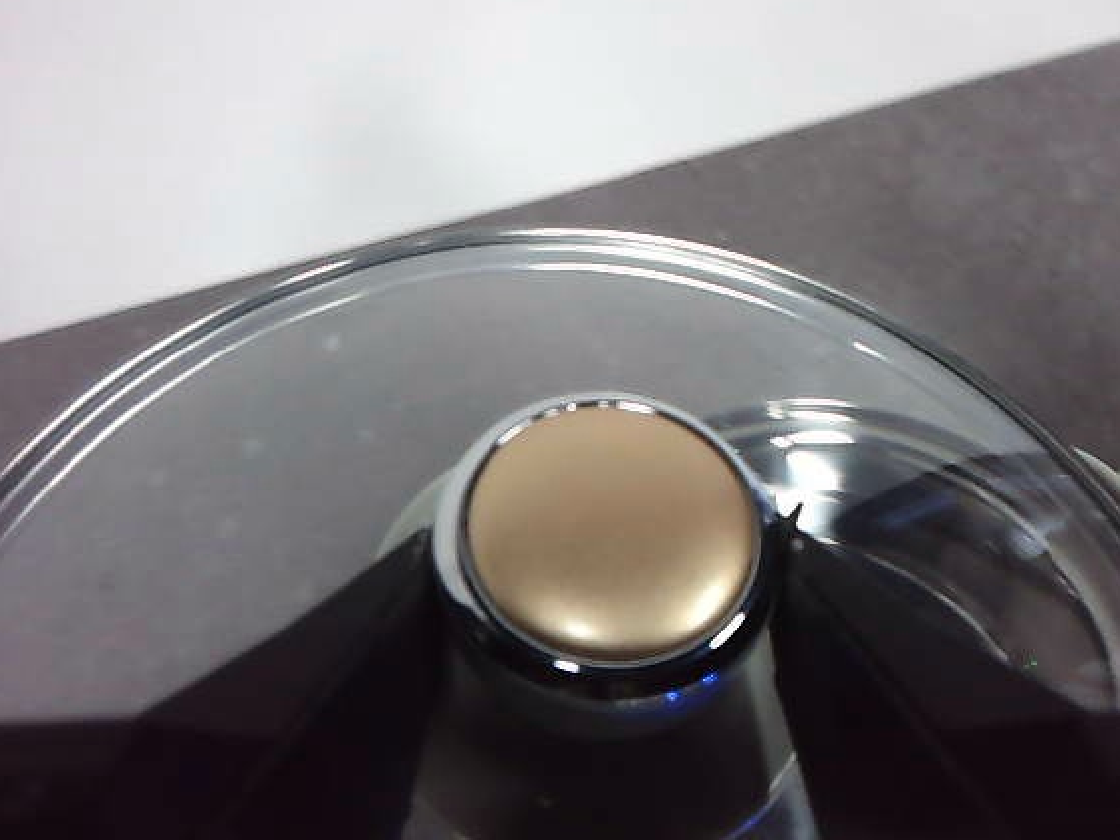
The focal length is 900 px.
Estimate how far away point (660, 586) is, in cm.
10.3
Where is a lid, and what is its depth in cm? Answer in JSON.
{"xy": [237, 473], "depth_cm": 17.4}
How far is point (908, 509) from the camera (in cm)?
16.8
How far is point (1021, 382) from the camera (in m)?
0.603
